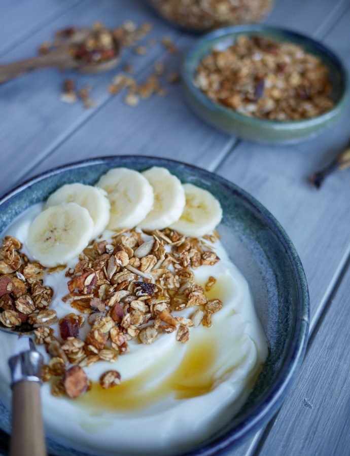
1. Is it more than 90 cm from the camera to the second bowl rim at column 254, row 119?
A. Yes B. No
B.
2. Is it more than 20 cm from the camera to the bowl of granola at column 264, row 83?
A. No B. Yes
B.
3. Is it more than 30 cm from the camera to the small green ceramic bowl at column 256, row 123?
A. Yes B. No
A.
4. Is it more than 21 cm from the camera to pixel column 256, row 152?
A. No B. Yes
B.
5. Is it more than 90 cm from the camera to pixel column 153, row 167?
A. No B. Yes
A.
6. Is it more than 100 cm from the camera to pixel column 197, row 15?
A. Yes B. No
B.
